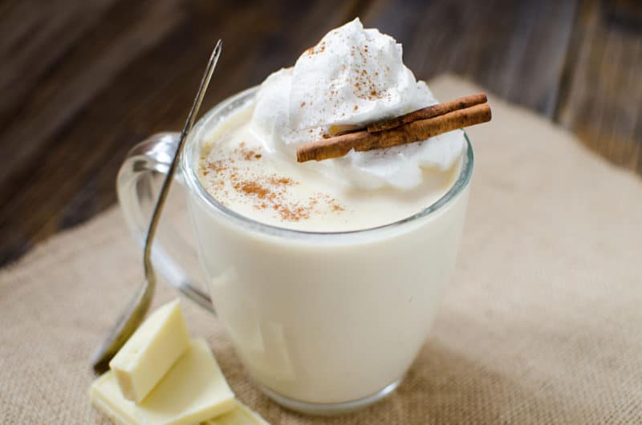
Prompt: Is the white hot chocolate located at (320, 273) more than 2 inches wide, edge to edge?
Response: yep

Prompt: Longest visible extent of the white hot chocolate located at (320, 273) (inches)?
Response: 4.5

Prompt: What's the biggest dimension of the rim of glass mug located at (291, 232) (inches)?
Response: 3.2

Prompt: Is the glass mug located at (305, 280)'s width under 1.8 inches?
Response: nope

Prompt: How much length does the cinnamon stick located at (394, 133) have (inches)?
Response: 2.3

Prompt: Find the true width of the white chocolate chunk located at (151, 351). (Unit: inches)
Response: 0.6

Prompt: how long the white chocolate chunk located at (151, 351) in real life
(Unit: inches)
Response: 1.4

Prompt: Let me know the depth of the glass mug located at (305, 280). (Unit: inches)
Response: 12.5

